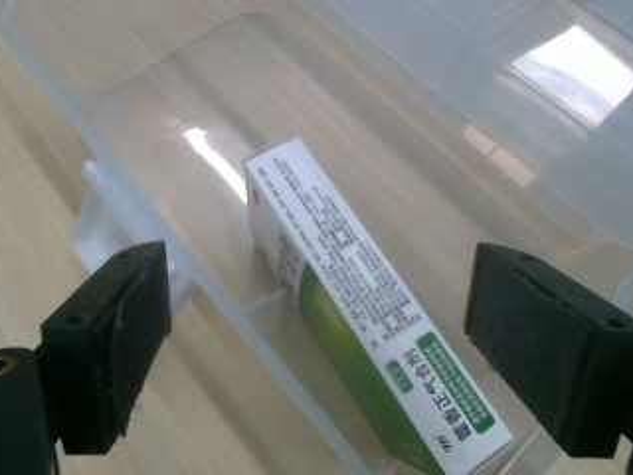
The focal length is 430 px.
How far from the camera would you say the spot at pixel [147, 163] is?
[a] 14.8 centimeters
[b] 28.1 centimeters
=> b
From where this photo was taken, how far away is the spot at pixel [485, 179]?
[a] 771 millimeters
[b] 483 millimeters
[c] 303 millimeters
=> c
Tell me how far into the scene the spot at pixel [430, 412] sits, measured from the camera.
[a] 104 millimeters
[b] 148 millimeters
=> b
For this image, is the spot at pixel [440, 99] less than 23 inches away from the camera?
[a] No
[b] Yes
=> b
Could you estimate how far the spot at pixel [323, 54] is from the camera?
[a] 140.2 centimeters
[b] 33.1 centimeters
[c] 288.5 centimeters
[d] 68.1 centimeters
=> b
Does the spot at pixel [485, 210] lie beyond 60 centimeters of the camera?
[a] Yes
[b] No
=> b
